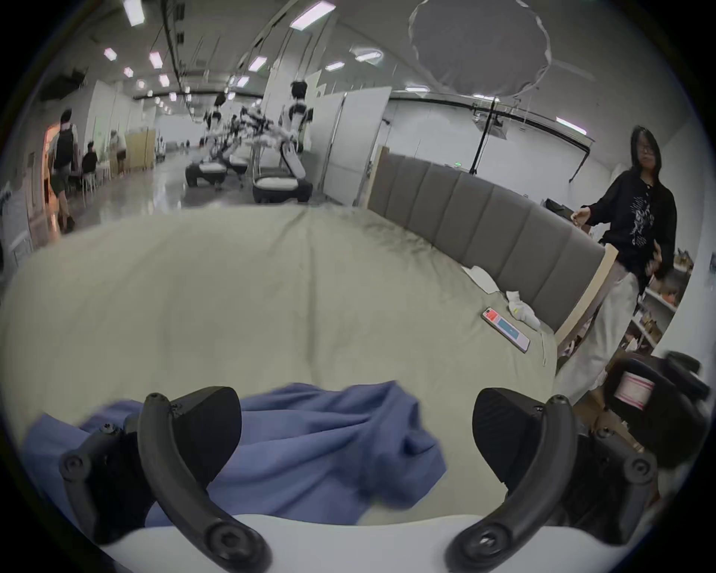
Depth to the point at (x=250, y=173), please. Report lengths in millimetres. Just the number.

3818

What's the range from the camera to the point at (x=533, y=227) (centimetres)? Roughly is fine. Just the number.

55

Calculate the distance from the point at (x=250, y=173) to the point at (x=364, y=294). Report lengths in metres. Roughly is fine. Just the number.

4.82

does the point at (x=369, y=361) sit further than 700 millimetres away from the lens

No.

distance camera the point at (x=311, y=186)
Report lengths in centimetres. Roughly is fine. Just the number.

238

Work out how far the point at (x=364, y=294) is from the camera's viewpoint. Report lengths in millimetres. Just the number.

455

